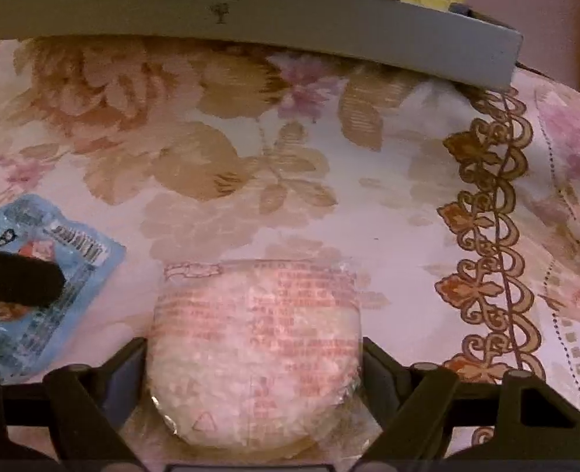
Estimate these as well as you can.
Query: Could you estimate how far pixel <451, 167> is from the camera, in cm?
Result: 24.2 cm
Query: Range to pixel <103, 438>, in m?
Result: 0.063 m
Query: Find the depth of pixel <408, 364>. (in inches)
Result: 6.3 in
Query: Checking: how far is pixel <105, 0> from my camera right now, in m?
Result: 0.211 m
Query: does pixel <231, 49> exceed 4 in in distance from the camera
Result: yes
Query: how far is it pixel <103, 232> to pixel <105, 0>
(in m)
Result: 0.139 m
